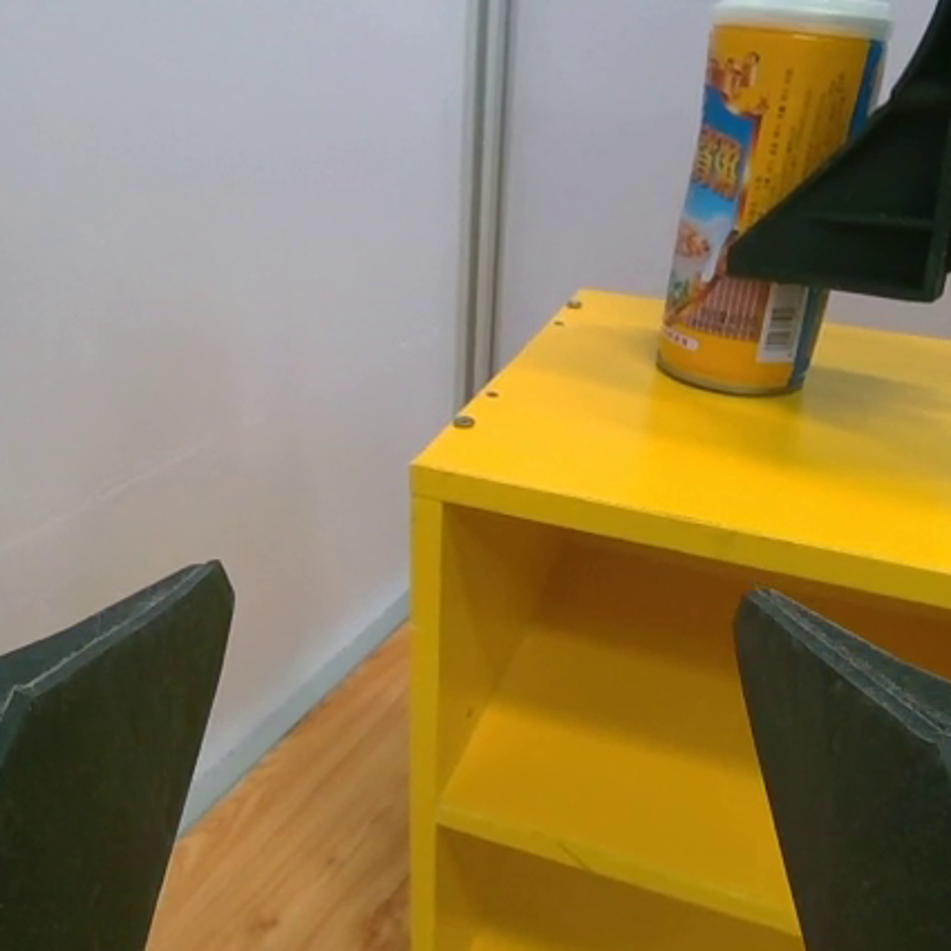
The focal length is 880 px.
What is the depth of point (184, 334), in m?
0.514
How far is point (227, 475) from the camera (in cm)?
57.6
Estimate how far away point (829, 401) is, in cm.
36.1
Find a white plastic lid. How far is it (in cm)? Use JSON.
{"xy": [864, 19], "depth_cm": 29.5}
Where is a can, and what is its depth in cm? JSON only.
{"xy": [795, 59], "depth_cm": 29.8}
